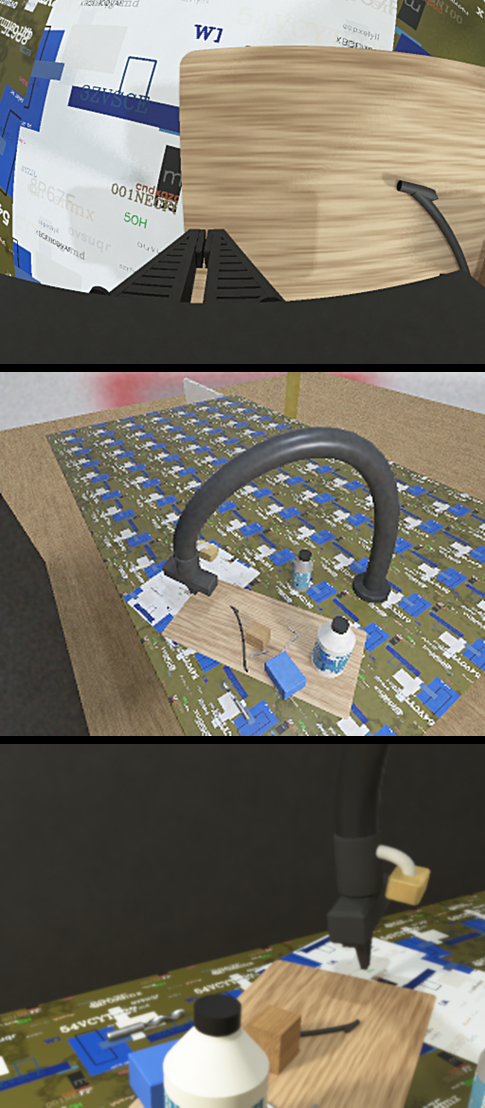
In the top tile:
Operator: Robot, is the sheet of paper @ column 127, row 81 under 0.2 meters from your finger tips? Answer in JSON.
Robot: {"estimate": true}
